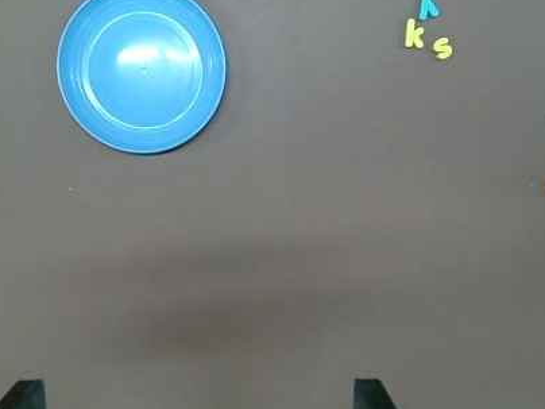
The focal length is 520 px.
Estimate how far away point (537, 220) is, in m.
0.67
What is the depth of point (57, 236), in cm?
66.5
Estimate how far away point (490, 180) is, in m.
0.66
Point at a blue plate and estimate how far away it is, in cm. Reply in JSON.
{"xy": [142, 51], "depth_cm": 62.5}
